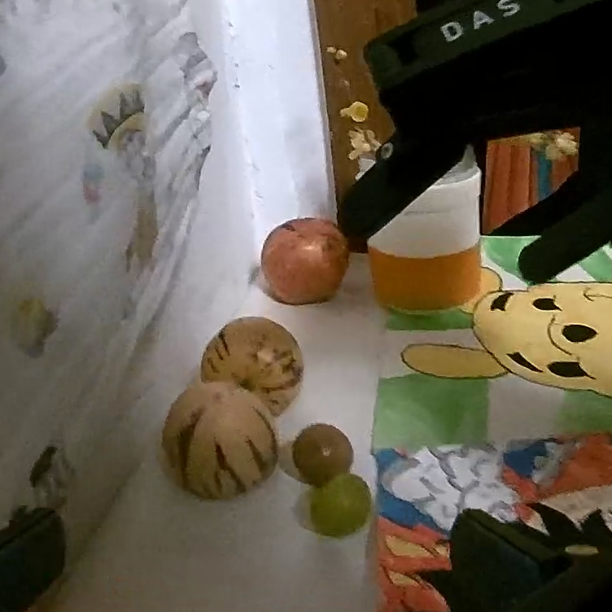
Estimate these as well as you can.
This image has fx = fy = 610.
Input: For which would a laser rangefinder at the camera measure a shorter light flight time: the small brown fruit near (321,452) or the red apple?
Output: the small brown fruit
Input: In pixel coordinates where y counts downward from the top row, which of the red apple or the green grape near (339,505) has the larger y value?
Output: the green grape
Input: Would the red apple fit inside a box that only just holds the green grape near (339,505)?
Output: no
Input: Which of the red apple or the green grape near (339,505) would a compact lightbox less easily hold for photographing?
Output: the red apple
